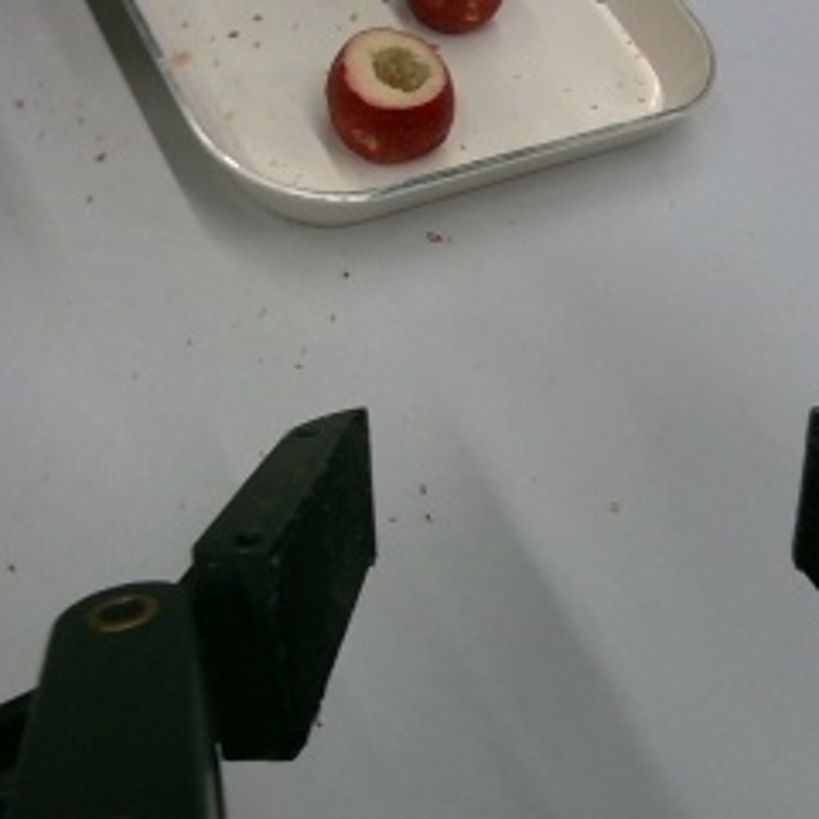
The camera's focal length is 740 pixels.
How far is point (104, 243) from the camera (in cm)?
15.9
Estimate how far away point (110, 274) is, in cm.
15.6
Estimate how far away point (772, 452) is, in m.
0.189
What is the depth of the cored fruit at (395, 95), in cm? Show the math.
Physical size ≈ 2.8 cm
Endpoints: (329, 95), (452, 95)
Size in pixels = 452 - 329 = 123 px
Distance = focal length × physical size / size in pixels = 740 × 2.8 / 123 = 16.8 cm
